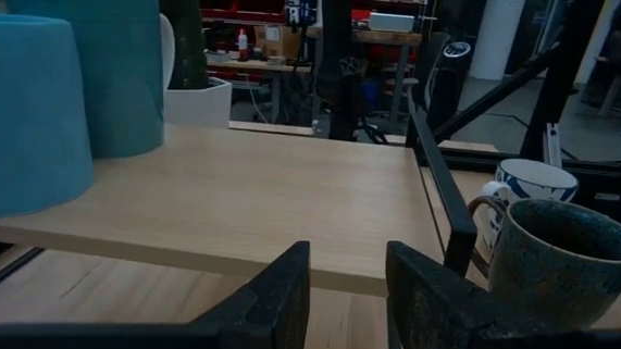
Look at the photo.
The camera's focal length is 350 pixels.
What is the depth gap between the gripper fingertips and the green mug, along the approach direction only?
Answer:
13.3 centimetres.
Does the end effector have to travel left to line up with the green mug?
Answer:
No.
